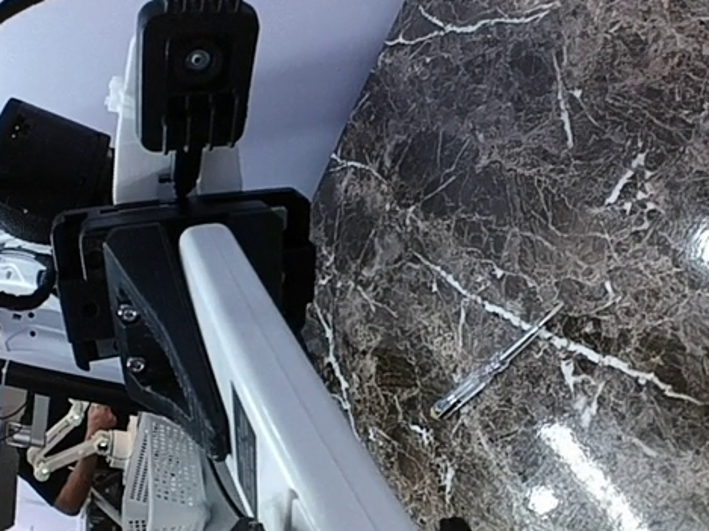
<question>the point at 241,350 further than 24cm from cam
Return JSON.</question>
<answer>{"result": false}</answer>
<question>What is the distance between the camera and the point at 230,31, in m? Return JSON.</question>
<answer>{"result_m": 0.14}</answer>
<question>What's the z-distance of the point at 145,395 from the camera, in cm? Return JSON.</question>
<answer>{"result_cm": 16}</answer>
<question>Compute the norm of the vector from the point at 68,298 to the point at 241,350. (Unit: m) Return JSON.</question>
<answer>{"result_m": 0.10}</answer>
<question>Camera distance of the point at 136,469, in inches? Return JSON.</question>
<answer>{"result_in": 37}</answer>
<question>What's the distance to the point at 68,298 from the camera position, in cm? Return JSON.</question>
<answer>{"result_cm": 17}</answer>
